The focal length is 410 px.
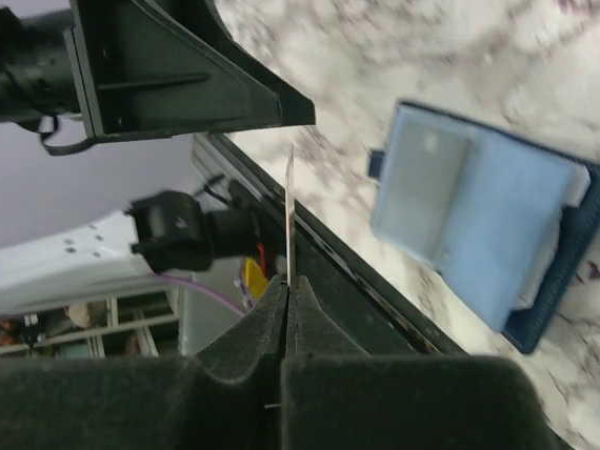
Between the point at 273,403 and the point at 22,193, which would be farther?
the point at 22,193

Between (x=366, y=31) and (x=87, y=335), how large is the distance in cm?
265.7

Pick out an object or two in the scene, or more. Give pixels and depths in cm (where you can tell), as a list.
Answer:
- card [291, 216]
- holder [485, 227]: 22.9 cm

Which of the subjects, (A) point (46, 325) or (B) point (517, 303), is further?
(A) point (46, 325)

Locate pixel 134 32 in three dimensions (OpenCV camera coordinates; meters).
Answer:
(-0.076, -0.088, 0.189)

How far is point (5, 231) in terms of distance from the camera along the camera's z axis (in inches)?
25.78

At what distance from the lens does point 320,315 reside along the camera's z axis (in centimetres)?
10.1

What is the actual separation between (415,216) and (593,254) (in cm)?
10.8

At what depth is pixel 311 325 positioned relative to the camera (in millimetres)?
94

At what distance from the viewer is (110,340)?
8.692ft

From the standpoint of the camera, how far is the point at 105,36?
18.8 cm

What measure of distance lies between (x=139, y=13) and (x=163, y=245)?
0.944ft

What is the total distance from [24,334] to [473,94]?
8.637 feet

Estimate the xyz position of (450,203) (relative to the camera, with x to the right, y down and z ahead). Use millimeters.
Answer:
(95, -14, 258)

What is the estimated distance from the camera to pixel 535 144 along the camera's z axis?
0.219m

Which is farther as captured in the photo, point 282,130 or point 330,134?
point 282,130

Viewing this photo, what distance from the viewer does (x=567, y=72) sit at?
201mm

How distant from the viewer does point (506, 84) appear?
230mm
